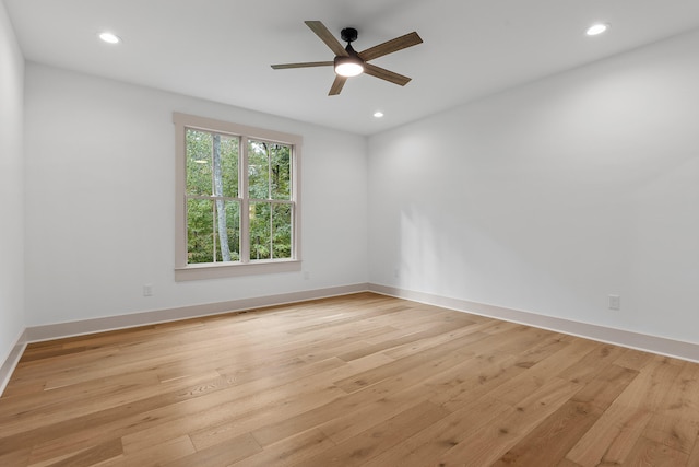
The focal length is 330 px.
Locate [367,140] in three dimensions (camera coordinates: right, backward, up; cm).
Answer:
(32, -588, 166)

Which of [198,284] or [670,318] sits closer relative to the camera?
[670,318]

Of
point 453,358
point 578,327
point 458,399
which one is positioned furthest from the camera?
point 578,327

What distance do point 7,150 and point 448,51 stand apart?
3737 millimetres

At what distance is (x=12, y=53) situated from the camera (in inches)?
105

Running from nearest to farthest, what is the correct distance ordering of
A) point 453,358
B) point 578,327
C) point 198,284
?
point 453,358 → point 578,327 → point 198,284

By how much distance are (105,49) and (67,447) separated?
3.20m

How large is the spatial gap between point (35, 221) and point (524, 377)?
460 centimetres

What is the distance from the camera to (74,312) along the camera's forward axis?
3.41 m

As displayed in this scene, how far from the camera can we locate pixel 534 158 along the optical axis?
12.3 feet

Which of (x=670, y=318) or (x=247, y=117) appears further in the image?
(x=247, y=117)

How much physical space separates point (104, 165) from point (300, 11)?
2700mm

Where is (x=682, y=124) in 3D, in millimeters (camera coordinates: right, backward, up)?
(2853, -2824, 937)

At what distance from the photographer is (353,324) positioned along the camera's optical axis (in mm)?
3768

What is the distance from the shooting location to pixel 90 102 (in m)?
3.49

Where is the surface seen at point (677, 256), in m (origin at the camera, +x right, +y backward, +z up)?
(2.82, -2.83, -0.20)

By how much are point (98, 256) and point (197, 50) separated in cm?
238

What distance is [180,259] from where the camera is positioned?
4.01 meters

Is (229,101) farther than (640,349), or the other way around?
(229,101)

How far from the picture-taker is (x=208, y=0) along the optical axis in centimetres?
239

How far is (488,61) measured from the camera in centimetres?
327

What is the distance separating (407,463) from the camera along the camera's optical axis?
59.9 inches

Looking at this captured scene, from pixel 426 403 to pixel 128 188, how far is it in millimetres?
3744
